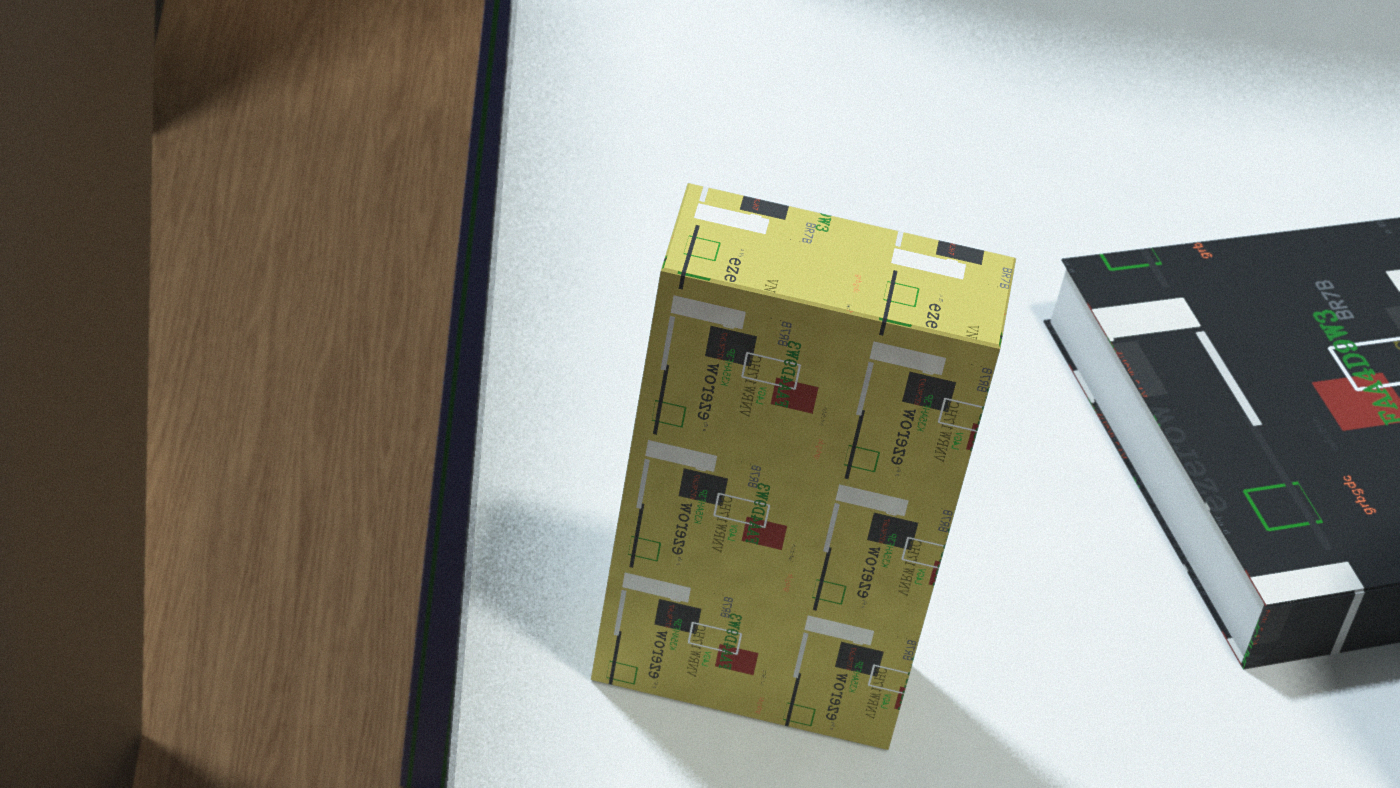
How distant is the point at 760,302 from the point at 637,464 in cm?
7.6

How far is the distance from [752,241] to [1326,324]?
31.0cm

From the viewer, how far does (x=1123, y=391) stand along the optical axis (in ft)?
3.474

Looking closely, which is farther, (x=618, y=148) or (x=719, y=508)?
(x=618, y=148)

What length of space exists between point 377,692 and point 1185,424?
0.788 metres

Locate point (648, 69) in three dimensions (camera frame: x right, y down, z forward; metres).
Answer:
(-0.020, -0.125, 1.184)

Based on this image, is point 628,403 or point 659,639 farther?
point 628,403

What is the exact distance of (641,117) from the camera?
3.812ft

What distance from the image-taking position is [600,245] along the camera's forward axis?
1.106 meters

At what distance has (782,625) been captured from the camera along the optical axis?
0.923m

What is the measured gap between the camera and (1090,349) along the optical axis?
1.079m

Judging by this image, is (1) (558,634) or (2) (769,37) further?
(2) (769,37)

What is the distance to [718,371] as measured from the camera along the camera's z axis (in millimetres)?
859

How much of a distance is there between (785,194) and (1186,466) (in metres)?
0.204

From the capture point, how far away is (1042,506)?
1.040 metres

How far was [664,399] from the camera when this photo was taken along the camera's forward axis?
870 mm

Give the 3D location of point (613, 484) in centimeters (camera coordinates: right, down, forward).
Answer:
(-2.9, 3.0, 101.9)
